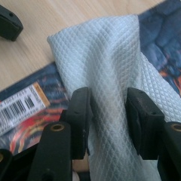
**So how far away from us is the spot at (42, 15) in this picture? No need to be exact. Answer in a sentence.**
In this image, the depth of the spot at (42, 15) is roughly 148 millimetres.

**So how far away from us is the spot at (167, 56) in this picture? No need to be exact. Answer in a sentence.**
In this image, the depth of the spot at (167, 56) is roughly 126 millimetres.

**So how far away from us is the spot at (170, 111) in this picture? No need to be exact. Answer in a sentence.**
In this image, the depth of the spot at (170, 111) is roughly 93 millimetres.

